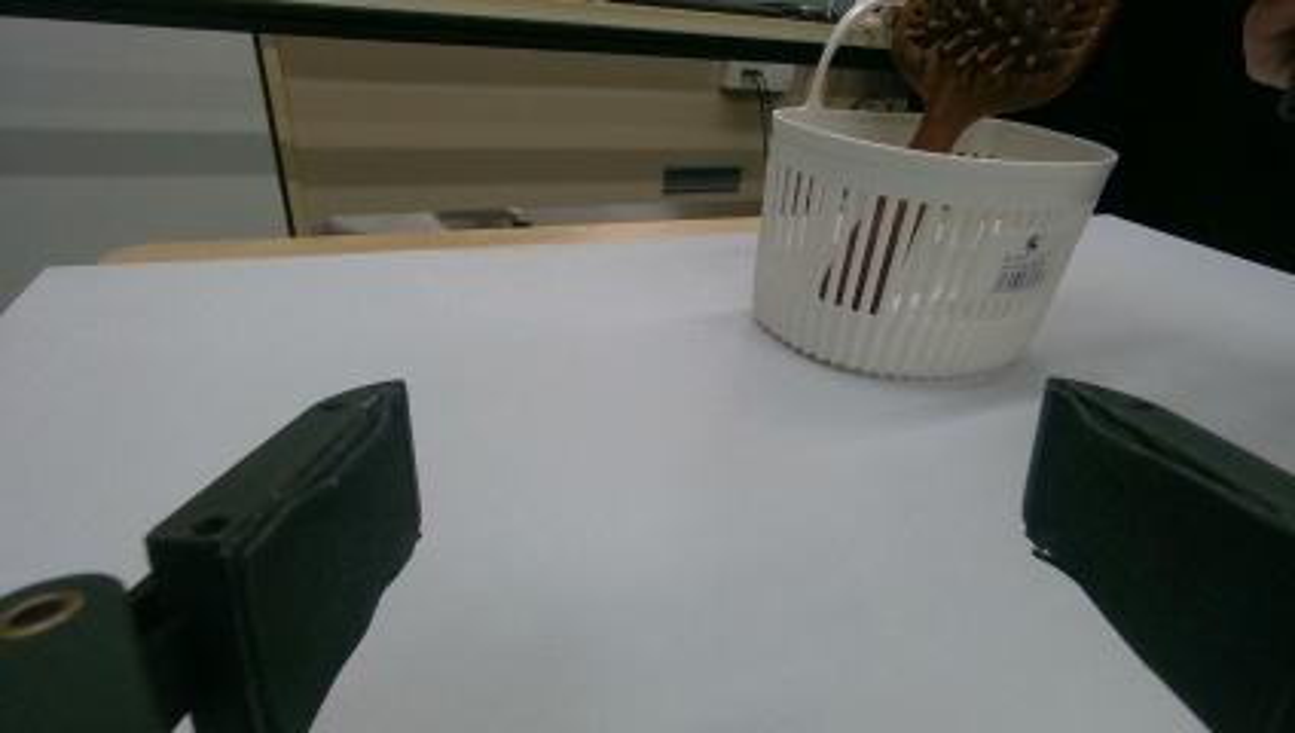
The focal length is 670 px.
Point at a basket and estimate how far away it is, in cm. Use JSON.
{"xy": [920, 239], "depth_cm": 26.6}
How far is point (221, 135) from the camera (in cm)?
115.5
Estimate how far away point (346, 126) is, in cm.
125.2
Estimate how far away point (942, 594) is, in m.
0.19
